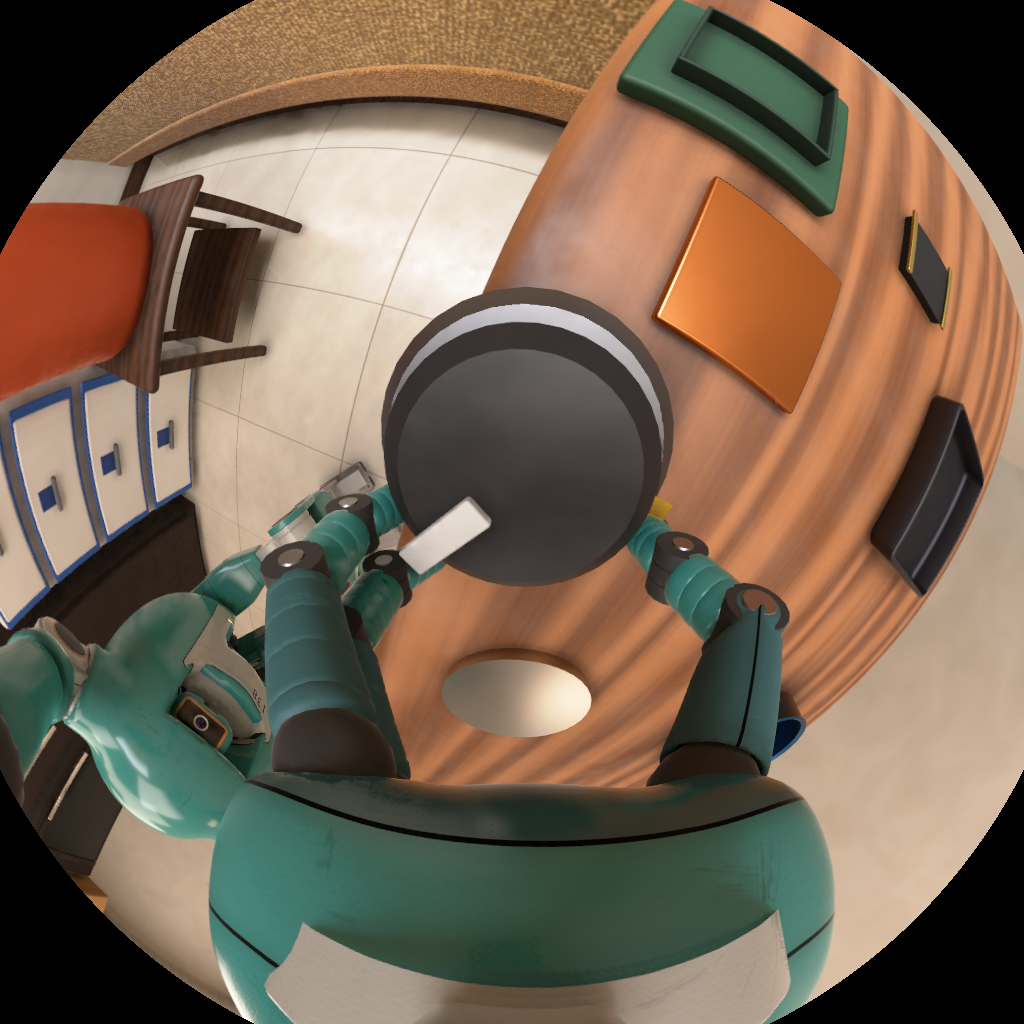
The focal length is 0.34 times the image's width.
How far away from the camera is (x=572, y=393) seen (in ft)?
0.267

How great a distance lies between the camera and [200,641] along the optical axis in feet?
1.200

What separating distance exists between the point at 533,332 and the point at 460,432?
0.032 meters

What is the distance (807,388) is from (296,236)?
49.96 inches

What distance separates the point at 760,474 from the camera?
0.147m

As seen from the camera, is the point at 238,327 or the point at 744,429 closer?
the point at 744,429

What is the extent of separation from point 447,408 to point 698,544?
0.285ft

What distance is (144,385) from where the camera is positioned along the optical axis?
435 mm

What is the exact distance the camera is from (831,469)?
0.139 metres

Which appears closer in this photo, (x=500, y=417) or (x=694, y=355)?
(x=500, y=417)

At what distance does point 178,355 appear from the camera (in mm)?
745

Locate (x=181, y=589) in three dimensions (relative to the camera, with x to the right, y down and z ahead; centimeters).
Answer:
(-162.0, 38.0, 111.1)

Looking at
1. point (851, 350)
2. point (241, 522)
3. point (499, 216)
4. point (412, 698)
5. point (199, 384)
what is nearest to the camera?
point (851, 350)

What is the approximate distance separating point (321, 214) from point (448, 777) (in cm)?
136.0

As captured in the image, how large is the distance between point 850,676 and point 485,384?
47.4 cm

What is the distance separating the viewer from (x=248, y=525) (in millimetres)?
1169

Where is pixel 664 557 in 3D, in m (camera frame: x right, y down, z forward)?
(0.047, 0.014, 0.098)

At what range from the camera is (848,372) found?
0.372 ft

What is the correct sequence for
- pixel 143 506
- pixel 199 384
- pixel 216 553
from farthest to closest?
pixel 216 553 → pixel 199 384 → pixel 143 506

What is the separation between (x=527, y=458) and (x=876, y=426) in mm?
225

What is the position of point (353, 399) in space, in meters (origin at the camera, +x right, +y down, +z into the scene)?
(-0.472, -0.335, 0.918)

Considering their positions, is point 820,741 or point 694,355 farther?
point 820,741

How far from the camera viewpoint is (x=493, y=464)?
0.091 m
